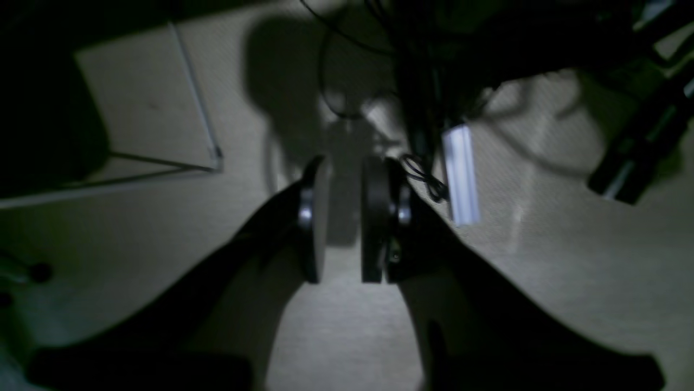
| camera depth of the point at [206, 104] | 33cm |
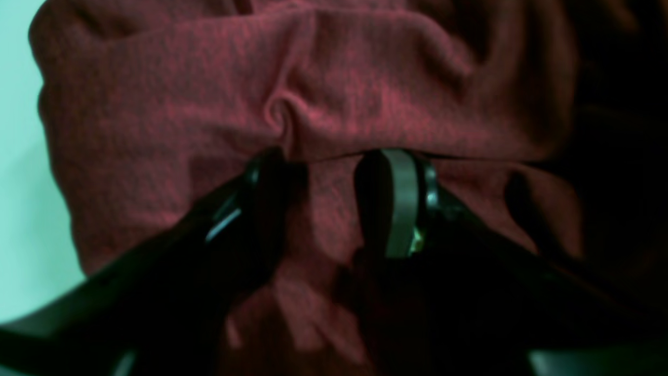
| camera depth of the T-shirt at [336, 89] | 11cm |
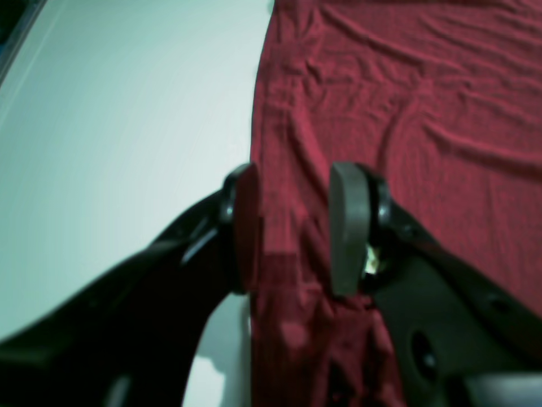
| camera depth of the point at [259, 343] | 19cm |
